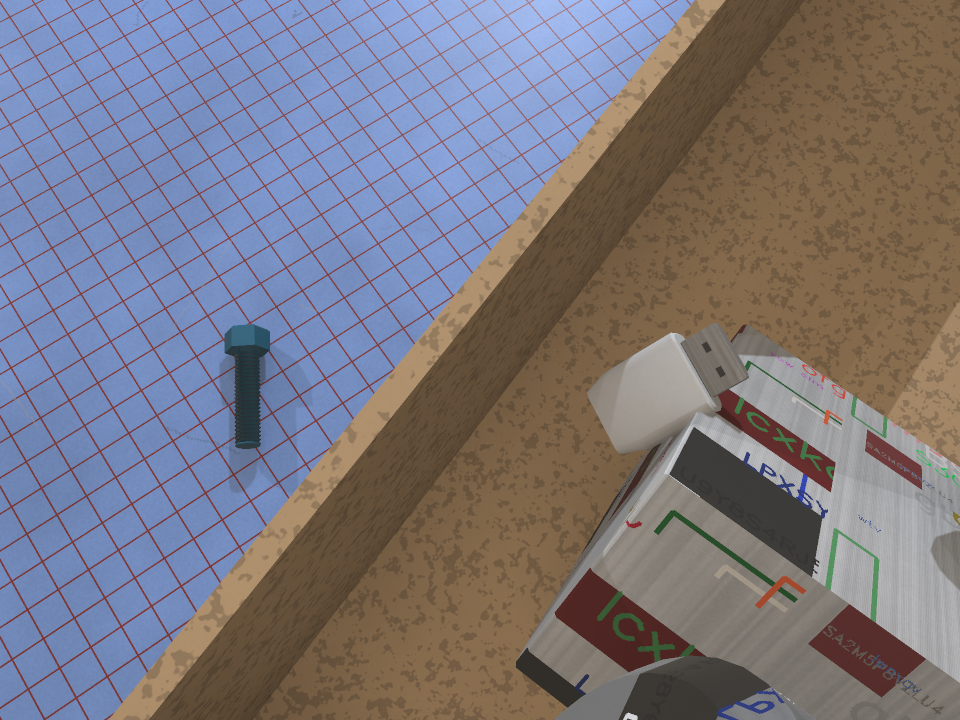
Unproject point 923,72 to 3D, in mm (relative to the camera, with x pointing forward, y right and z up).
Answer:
(337, 162, 105)

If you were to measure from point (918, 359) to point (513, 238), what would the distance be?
0.18 meters

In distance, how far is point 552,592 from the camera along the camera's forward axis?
0.906ft

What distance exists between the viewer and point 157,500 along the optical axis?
28.3 centimetres

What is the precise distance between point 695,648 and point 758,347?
9.3 centimetres

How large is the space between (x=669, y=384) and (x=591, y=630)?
0.06m

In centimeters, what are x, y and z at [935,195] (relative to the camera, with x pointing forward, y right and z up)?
(32.1, 15.9, 5.7)

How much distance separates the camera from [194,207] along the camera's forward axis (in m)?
0.31

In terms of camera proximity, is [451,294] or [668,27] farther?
[668,27]

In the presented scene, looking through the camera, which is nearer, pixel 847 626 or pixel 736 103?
pixel 847 626

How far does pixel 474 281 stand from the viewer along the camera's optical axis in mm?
180

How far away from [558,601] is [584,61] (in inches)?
8.27

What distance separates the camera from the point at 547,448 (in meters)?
0.29

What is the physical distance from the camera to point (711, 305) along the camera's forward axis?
0.31 m

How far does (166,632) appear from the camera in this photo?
272mm

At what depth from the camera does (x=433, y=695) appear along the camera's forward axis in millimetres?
266

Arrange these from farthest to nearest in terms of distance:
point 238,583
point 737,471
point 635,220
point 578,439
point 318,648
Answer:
point 635,220, point 578,439, point 318,648, point 737,471, point 238,583

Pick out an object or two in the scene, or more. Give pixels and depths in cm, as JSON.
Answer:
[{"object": "bolt", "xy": [247, 379], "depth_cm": 28.6}]
